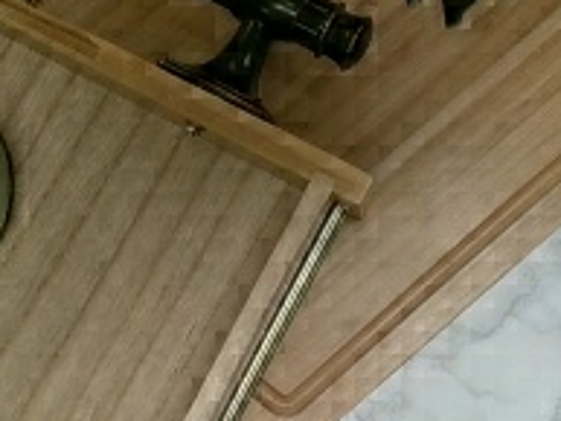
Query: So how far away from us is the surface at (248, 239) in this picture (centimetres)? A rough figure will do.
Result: about 42 cm
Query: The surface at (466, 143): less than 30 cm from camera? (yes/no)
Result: no
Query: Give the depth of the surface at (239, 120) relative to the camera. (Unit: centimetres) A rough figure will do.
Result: about 33 cm
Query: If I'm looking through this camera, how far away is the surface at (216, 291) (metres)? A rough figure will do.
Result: about 0.42 m
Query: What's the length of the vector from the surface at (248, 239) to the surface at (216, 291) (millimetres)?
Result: about 28 mm
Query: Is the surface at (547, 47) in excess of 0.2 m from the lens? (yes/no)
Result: yes
